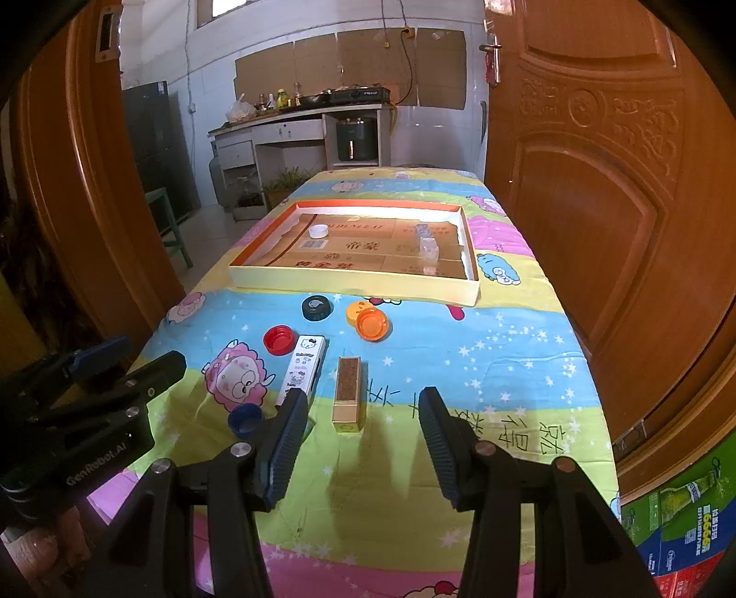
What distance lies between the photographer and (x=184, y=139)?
6.385ft

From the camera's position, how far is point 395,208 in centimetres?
45.9

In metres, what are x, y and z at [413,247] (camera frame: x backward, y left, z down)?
(-0.388, -0.068, -0.105)

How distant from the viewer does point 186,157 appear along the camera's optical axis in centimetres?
207.9

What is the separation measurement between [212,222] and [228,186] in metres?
0.45

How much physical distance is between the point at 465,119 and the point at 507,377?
206.1 cm

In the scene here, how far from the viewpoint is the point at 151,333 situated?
0.30 meters

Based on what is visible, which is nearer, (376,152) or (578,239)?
(578,239)

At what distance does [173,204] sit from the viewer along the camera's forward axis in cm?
215.1

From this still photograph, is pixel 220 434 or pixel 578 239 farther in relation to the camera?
pixel 578 239

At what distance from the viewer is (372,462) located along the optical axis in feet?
0.60

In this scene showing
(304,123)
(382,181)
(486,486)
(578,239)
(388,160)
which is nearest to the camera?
(486,486)

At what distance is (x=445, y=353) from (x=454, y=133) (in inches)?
79.94

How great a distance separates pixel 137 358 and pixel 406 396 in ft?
1.04

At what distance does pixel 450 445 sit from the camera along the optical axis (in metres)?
0.08

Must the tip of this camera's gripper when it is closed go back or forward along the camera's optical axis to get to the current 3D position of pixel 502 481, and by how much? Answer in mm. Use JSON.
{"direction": "back", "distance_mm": 69}

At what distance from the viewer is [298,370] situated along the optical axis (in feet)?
0.77

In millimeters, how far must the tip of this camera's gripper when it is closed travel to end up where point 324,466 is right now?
90

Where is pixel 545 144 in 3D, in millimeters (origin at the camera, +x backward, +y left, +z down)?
(-486, -443, -437)

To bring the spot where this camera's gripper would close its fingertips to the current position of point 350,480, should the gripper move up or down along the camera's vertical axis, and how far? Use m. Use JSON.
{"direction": "down", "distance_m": 0.074}

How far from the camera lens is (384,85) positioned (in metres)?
1.47

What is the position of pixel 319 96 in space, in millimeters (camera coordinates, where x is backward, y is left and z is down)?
(-1323, 287, -1393)

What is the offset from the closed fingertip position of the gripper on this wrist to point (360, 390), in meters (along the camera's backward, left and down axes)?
(-0.100, 0.006, 0.021)

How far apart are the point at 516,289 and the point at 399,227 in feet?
0.71

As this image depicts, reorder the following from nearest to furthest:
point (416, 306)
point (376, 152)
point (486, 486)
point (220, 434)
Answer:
point (486, 486) < point (220, 434) < point (416, 306) < point (376, 152)

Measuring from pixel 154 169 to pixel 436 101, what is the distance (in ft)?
8.17

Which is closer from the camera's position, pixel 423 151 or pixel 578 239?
pixel 578 239
